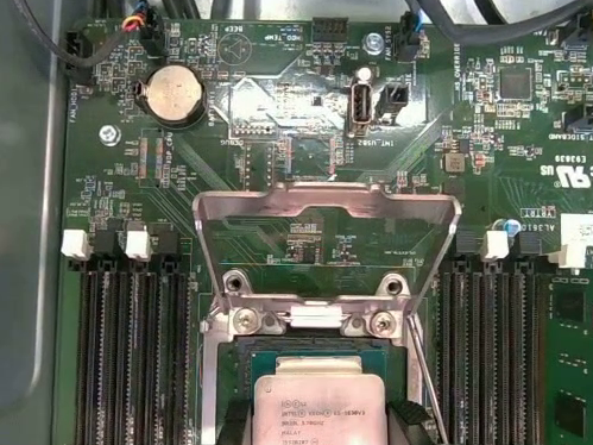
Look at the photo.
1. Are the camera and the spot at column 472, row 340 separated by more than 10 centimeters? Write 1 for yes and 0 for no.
1
